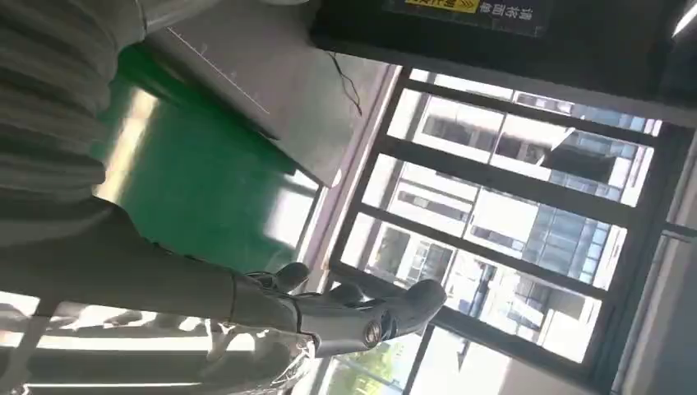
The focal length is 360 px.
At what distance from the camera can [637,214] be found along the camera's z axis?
2254 mm

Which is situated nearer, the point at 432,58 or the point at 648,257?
the point at 432,58

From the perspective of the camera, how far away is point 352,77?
758 mm

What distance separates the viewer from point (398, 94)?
3088mm

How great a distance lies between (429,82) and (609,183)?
1.592 m

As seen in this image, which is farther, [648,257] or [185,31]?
[648,257]

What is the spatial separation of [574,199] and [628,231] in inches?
14.52

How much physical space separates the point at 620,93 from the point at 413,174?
2.587m

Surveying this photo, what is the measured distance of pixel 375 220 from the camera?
9.699 feet

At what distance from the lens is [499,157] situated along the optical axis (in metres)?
2.808

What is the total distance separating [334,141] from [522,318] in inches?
90.99

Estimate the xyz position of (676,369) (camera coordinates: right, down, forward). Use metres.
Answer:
(1.850, 0.953, 1.994)

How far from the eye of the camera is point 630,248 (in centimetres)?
221.3

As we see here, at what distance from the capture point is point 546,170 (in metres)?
2.670

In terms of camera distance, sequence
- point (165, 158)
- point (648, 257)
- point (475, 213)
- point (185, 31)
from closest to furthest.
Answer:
point (185, 31)
point (165, 158)
point (648, 257)
point (475, 213)

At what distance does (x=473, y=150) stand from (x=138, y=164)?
282.1 centimetres

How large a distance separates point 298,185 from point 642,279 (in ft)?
7.723

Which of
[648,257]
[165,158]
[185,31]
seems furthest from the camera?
[648,257]

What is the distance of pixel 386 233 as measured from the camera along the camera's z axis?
9.564 feet

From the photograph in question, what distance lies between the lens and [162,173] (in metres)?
0.446

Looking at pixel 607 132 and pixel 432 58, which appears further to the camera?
pixel 607 132

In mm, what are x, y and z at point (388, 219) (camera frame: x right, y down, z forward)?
(324, 157, 2929)

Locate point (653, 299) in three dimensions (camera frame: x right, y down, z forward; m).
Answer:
(1.805, 0.592, 2.089)
